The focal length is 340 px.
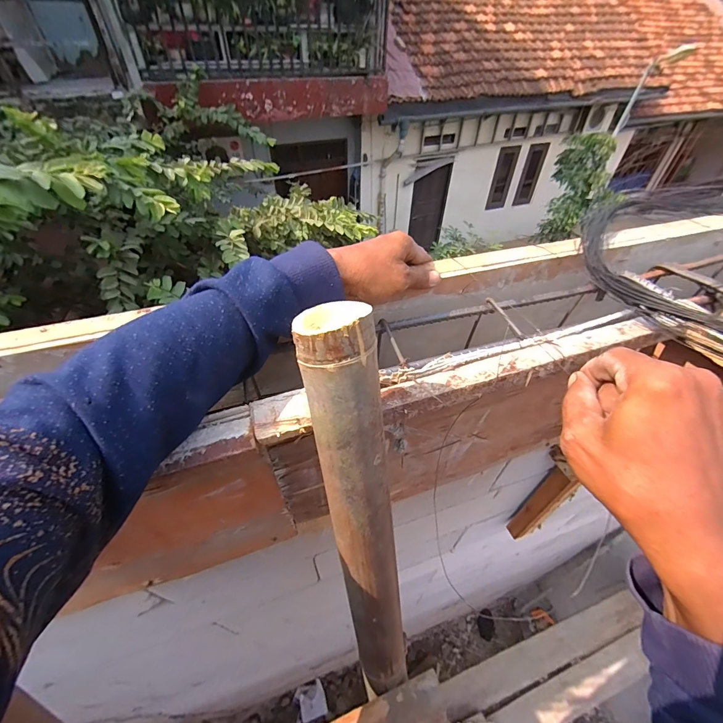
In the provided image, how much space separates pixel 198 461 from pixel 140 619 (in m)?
0.504

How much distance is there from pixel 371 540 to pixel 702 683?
0.672 ft

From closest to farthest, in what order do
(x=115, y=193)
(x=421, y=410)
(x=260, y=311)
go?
(x=260, y=311)
(x=421, y=410)
(x=115, y=193)

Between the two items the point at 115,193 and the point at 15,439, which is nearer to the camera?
the point at 15,439

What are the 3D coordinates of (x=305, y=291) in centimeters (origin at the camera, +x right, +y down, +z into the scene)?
(-4.8, -6.1, 29.9)

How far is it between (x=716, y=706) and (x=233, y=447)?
0.323m

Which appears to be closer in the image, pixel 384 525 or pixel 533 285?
pixel 384 525

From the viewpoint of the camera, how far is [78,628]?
0.496m

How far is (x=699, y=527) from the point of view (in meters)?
0.170

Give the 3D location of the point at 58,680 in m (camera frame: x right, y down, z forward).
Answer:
(-0.564, 0.595, 0.642)

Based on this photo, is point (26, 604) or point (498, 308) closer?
point (26, 604)

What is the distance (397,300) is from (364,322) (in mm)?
203

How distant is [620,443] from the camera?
0.193 m

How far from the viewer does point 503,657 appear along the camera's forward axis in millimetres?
1668

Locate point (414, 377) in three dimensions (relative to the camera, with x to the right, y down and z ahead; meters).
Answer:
(0.048, 0.015, 0.312)

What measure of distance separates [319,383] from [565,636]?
2226 millimetres

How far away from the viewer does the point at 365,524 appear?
27.8cm

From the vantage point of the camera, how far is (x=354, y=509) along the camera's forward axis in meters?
0.269

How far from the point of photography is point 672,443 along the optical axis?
0.177 meters

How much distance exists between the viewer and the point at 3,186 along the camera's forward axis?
3.466 ft

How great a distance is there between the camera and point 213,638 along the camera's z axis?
0.877m

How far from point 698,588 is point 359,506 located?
194mm

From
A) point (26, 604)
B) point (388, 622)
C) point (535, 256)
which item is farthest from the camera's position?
point (535, 256)
